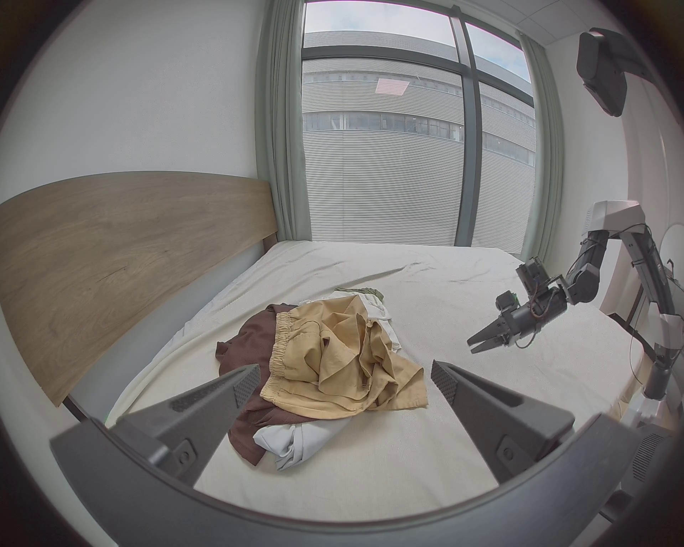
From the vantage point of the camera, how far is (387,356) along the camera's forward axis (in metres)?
0.314

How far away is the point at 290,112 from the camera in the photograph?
98.5 cm

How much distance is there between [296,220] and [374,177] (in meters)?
0.708

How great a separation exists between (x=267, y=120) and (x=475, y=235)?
6.344 feet

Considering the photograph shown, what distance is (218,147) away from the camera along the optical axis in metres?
0.702

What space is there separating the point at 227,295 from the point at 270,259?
409 mm

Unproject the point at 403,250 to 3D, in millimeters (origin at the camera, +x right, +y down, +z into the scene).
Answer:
(422, -166, 1236)

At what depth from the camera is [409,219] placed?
1483 mm

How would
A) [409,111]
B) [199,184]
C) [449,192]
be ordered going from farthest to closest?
[449,192]
[409,111]
[199,184]

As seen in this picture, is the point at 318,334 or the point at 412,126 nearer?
the point at 318,334

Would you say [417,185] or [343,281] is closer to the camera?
[343,281]

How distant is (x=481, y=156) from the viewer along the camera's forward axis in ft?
3.693

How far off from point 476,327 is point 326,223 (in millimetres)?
1279

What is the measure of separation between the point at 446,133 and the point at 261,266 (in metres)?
1.760

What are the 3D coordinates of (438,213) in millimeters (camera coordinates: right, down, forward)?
(842, -536, 1464)

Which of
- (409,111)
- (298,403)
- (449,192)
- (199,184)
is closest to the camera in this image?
(298,403)

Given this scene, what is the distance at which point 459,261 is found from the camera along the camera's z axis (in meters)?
1.032

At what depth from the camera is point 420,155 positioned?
1.285 m

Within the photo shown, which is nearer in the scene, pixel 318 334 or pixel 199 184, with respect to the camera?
pixel 318 334

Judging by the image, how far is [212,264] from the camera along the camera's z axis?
0.657 m

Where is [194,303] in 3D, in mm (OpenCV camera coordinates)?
(-543, 107, 559)

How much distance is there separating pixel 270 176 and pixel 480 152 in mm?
1693

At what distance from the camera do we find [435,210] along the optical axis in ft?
4.779
